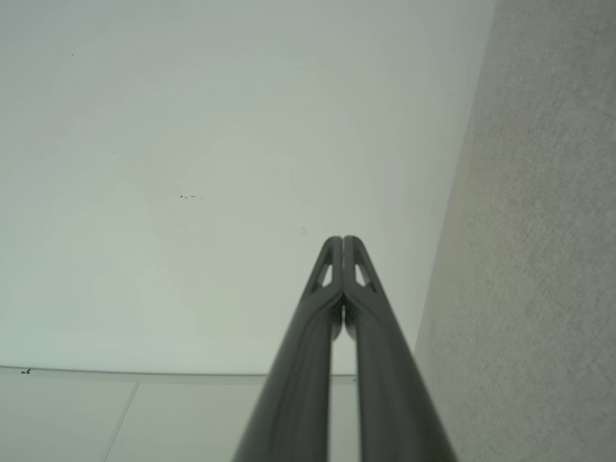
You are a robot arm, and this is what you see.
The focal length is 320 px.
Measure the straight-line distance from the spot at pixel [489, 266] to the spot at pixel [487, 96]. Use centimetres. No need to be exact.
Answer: It's about 16 cm.
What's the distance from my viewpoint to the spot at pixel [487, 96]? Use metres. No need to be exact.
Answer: About 0.28 m.
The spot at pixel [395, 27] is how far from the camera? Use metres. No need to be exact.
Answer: Depth: 0.48 m.
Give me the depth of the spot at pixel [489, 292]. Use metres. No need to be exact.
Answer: Close to 0.27 m.
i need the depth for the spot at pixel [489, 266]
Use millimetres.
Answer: 268 mm.
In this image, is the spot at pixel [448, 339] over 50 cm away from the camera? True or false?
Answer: false
